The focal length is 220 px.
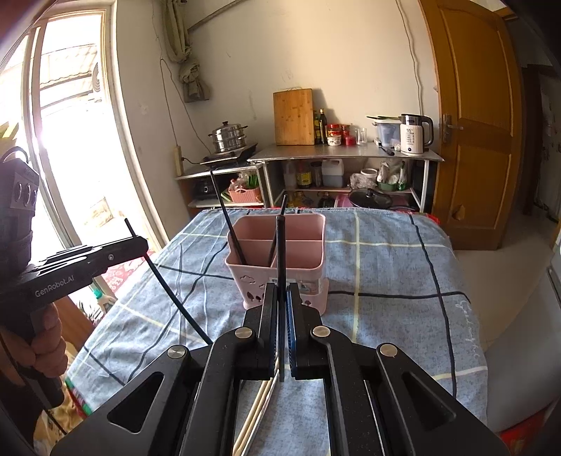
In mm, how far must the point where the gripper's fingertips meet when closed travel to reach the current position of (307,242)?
192

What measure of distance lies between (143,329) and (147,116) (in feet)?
4.80

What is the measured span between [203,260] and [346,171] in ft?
4.45

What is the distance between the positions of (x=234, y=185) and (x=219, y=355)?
151.5 cm

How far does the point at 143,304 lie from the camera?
0.41 meters

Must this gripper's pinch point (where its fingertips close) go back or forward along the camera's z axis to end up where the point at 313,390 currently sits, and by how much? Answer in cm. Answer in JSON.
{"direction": "forward", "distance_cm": 10.1}

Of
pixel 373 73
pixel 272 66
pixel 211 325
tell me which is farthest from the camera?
pixel 272 66

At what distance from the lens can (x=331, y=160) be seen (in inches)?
57.97

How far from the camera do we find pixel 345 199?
1506mm

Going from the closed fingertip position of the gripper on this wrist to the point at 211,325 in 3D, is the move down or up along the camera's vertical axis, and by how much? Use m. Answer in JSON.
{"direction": "down", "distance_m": 0.124}

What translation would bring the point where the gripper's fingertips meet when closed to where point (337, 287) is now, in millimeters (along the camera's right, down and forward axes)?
(106, 59, 253)

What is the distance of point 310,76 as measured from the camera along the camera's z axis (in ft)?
4.17

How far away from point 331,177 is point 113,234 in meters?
3.17

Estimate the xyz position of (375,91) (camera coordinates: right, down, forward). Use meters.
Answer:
(0.690, -1.038, 1.181)

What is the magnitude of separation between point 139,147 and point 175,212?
0.60 metres

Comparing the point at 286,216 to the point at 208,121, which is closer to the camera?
the point at 286,216

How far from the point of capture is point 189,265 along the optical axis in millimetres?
507

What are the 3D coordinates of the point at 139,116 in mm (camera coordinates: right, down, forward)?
(-967, -823, 1087)

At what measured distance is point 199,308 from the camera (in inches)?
14.99

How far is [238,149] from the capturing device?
1.42 metres

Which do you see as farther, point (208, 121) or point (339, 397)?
point (208, 121)

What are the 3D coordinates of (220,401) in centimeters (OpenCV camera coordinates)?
(-1.5, 4.2, 4.2)

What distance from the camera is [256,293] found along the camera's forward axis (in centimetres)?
34.6

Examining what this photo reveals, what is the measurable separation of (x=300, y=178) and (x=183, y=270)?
1295 mm

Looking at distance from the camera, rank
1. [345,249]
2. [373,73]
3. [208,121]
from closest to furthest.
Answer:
1. [345,249]
2. [373,73]
3. [208,121]

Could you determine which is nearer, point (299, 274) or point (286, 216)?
point (299, 274)

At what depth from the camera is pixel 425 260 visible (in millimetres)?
384
